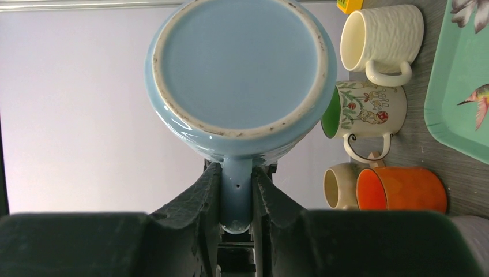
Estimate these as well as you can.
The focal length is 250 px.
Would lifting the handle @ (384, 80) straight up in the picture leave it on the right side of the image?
yes
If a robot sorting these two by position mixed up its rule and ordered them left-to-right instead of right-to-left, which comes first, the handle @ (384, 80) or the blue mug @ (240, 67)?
the blue mug
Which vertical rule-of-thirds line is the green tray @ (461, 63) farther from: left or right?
left
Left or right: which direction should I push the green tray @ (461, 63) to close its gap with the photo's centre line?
left
